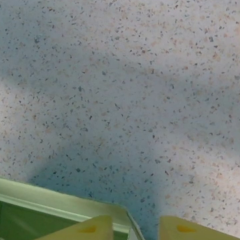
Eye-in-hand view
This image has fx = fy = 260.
Lining my fingers up with the box at pixel <17, 222> takes a sideways move of 101 millimetres left.
Measured along the approach axis, the fingertips are short of the box at pixel <17, 222> by 99 millimetres.
